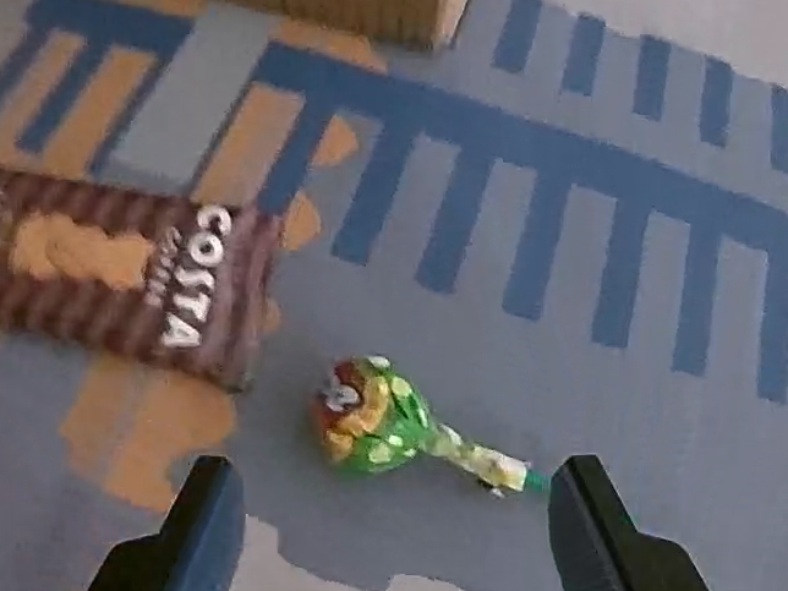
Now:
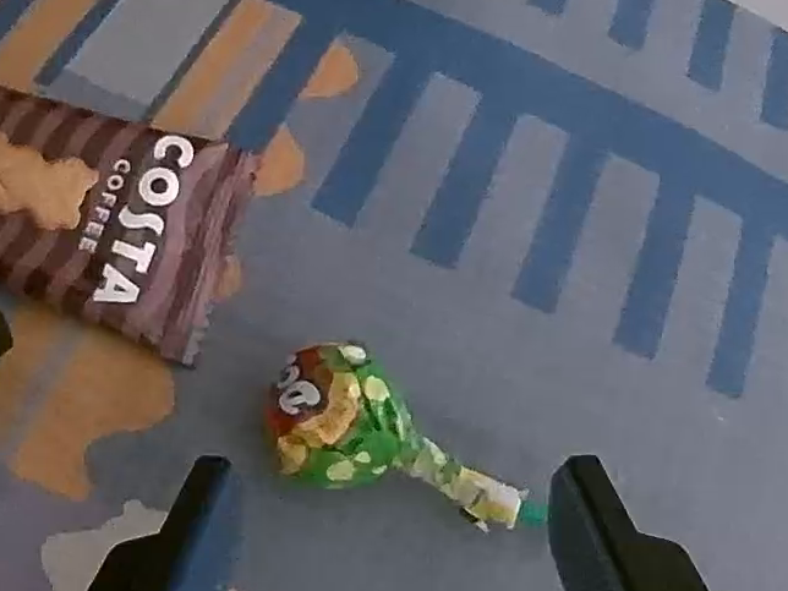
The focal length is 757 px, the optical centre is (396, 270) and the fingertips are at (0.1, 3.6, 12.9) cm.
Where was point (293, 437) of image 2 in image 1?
[340, 430]
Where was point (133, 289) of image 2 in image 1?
[195, 333]
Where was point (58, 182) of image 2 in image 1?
[121, 252]
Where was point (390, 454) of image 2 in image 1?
[417, 438]
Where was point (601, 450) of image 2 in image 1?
[596, 443]
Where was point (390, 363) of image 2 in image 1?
[407, 369]
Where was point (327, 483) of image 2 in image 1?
[369, 466]
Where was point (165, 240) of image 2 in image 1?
[217, 292]
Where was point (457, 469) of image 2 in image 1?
[471, 447]
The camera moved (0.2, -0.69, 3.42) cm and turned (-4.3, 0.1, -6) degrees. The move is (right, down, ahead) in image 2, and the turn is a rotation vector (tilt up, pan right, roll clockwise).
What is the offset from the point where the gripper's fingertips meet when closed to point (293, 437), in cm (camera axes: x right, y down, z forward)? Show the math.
Same point in image 1: (340, 430)
Lens distortion: small
Corrected for the turn = (340, 430) rotated by (4.3, -0.1, 6) degrees = (326, 365)
Disparity in y = 365 - 437 = -72 px
Pixels from centre = 365 - 270 = 95 px
Depth = (focal length * move down - pixels from centre * move ahead) / disparity = (757 * (-0.69) - 95 * 3.42) / (-72) = (-522.33 - 324.9) / (-72) = -847.23 / (-72) = 11.8 cm
Right of the camera = (x - centre x) * depth / focal length = (293 - 396) * 11.8 / 757 = -1.6 cm
Down from the camera = (y - centre y) * depth / focal length = (437 - 270) * 11.8 / 757 = 2.6 cm
Offset = (right, down, depth) - fingertips = (-1.6, 2.6, 11.8) - (0.1, 3.6, 12.9) = (-1.7, -1.0, -1.1) cm
Between the fingers? maybe
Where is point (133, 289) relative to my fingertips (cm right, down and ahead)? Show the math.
Same point in image 1: (195, 333)
Lens distortion: small
Corrected for the turn = (195, 333) rotated by (4.3, -0.1, 6) degrees = (192, 255)
Disparity in x = 192 - 133 = 59 px
Pixels from centre = 192 - 396 = -204 px
Depth = (focal length * move right - pixels from centre * move ahead) / disparity = (757 * 0.2 - (-204) * 3.42) / 59 = (151.4 - (-697.68)) / 59 = 849.08 / 59 = 14.4 cm
Right of the camera ≈ -5.2 cm
Down from the camera ≈ 0.4 cm
Offset = (right, down, depth) - fingertips = (-5.2, 0.4, 14.4) - (0.1, 3.6, 12.9) = (-5.3, -3.2, 1.5) cm
Between the fingers? no
